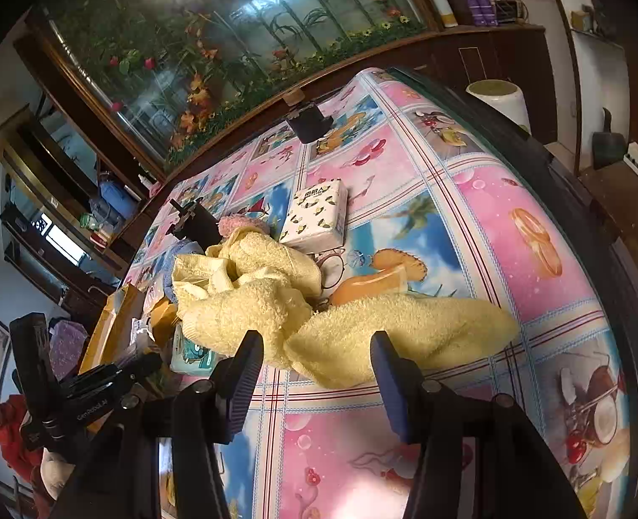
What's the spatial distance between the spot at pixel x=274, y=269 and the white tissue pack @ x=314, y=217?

Between the spot at pixel x=274, y=269 and the white tissue pack @ x=314, y=217, the distance is 5.6 centimetres.

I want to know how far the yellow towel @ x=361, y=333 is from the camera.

The camera sees the yellow towel @ x=361, y=333 at a depth of 13.1 centimetres.

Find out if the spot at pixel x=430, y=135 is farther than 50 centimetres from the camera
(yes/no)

No

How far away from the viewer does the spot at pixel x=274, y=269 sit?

The z-distance from the camera to the spot at pixel x=274, y=269 is 20.0 centimetres.

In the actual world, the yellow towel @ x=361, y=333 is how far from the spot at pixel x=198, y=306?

The yellow towel @ x=361, y=333 and the spot at pixel x=198, y=306 sit about 10.7 centimetres from each other.

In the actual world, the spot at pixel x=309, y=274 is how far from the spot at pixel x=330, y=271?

Straight-line distance, the spot at pixel x=309, y=274 to the spot at pixel x=330, y=271: 1.8 centimetres.

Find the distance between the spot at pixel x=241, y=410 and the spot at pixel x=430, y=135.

Taking depth into account, the spot at pixel x=241, y=410 and the spot at pixel x=430, y=135 are 26.5 centimetres apart.

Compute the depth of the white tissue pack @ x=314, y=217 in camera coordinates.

Along the camera's viewing axis, the white tissue pack @ x=314, y=217 is 21.9 centimetres out.

